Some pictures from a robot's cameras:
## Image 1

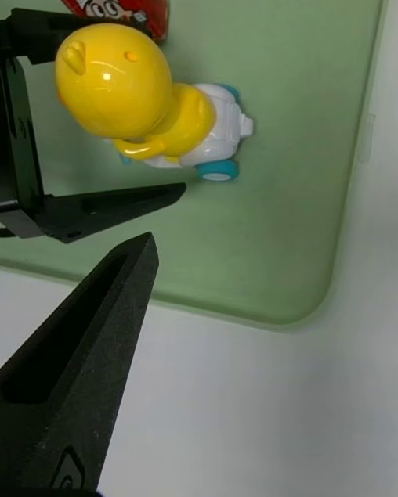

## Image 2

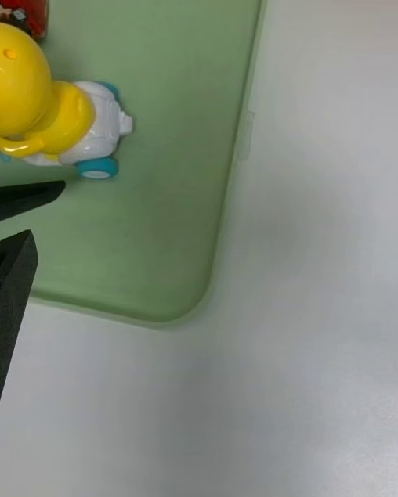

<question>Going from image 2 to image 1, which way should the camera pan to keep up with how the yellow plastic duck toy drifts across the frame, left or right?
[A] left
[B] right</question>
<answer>[B]</answer>
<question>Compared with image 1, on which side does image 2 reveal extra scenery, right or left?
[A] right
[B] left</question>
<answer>[A]</answer>
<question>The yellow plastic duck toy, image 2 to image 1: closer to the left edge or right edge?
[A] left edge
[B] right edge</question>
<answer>[B]</answer>
